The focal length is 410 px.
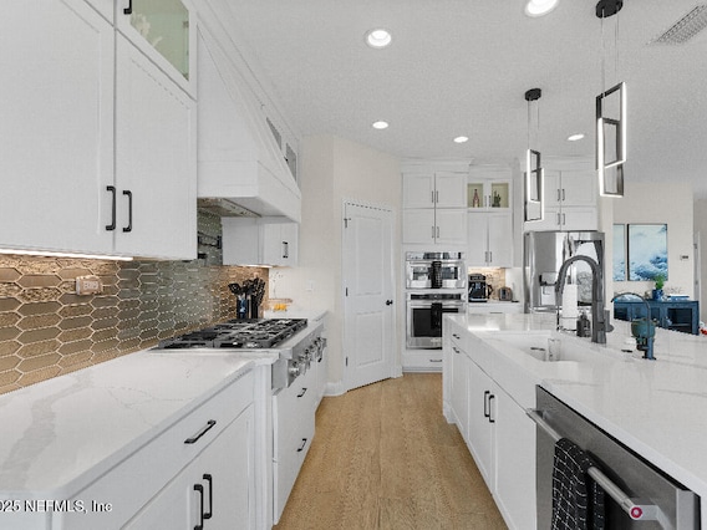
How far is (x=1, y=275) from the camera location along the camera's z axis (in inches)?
53.3

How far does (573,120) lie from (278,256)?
3.13 m

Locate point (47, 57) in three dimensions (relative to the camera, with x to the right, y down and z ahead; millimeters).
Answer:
(-815, -554, 1141)

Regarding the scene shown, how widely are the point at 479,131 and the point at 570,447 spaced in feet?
12.3

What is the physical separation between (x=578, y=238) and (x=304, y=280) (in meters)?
3.39

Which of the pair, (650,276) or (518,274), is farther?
(650,276)

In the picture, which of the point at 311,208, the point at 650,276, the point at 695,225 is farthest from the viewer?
the point at 695,225

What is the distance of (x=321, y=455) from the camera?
2.91m

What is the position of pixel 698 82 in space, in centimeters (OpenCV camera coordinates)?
(270, -143, 313)

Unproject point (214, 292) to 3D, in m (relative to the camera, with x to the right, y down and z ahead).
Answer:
(-0.99, 0.20, 2.99)

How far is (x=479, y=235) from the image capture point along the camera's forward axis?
5491mm

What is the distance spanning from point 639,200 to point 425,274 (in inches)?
172

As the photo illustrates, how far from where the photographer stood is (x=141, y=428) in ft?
3.43

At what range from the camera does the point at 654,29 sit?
243 centimetres

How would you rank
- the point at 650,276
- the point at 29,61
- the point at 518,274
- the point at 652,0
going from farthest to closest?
the point at 650,276 > the point at 518,274 > the point at 652,0 > the point at 29,61

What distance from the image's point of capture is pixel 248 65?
2.87 m

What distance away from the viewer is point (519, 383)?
1.68m

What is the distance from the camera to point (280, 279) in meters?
4.46

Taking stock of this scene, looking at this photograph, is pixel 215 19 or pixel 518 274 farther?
pixel 518 274

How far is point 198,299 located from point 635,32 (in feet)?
10.5

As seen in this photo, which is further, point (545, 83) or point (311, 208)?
point (311, 208)

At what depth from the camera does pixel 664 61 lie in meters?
2.82

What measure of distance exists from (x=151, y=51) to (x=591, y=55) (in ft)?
8.97
